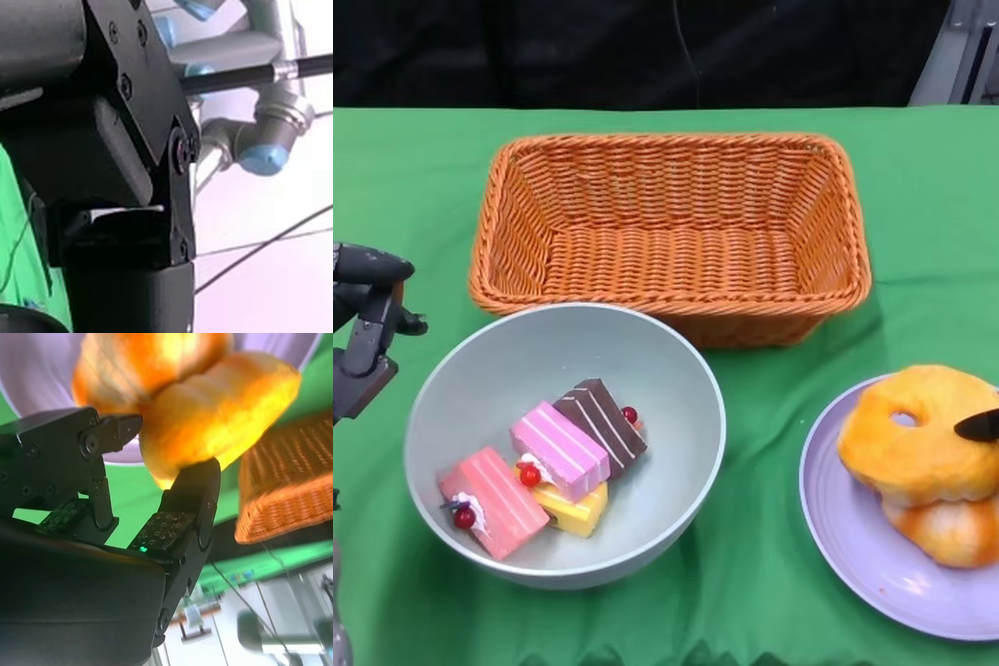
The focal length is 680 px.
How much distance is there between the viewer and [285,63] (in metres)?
0.994

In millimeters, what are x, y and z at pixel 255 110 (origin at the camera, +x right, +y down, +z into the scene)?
(225, -140, 1808)

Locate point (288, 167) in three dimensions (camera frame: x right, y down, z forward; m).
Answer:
(0.353, 0.008, 2.049)

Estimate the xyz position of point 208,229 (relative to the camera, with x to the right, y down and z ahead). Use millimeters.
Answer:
(124, 192, 2058)

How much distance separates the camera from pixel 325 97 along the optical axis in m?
2.020

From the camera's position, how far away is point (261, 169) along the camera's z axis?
1.786m

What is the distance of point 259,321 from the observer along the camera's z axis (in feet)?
6.998

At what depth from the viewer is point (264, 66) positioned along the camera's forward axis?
99.0 cm

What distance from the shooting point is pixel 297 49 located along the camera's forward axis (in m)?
1.803

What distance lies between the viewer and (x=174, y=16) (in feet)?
5.961

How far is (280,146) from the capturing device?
69.38 inches

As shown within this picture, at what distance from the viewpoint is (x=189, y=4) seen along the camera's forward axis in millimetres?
1716
